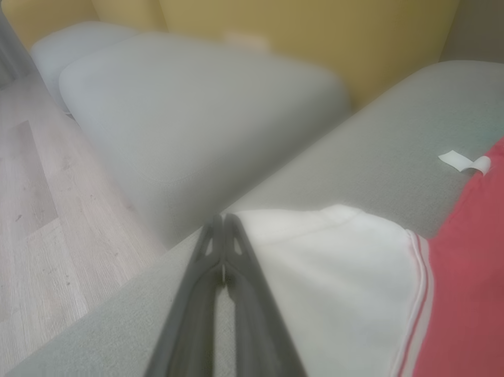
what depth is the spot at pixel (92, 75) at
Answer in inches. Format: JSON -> {"estimate_in": 33.5}
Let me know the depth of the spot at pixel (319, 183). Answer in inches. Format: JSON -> {"estimate_in": 13.8}
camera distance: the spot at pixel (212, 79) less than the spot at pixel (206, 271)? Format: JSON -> {"estimate": false}
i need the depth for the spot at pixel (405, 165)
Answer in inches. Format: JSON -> {"estimate_in": 13.5}
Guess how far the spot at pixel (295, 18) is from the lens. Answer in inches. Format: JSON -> {"estimate_in": 28.1}
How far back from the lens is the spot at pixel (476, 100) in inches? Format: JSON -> {"estimate_in": 17.0}
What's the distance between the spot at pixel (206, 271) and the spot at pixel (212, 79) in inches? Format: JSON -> {"estimate_in": 25.6}
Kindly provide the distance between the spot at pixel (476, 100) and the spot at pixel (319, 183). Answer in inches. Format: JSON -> {"estimate_in": 12.0}
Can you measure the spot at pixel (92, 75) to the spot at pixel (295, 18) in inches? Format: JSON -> {"estimate_in": 27.1}
